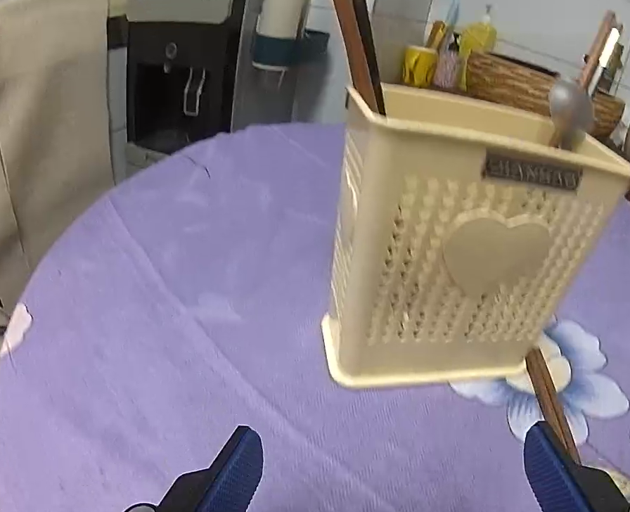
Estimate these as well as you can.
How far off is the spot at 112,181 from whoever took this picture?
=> roughly 1017 mm
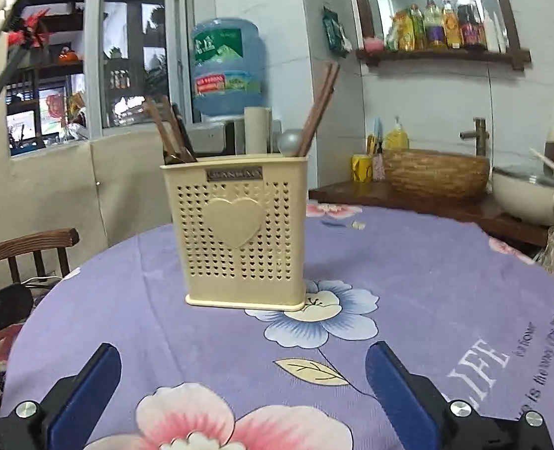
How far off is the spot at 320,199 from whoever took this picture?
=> roughly 1047 mm
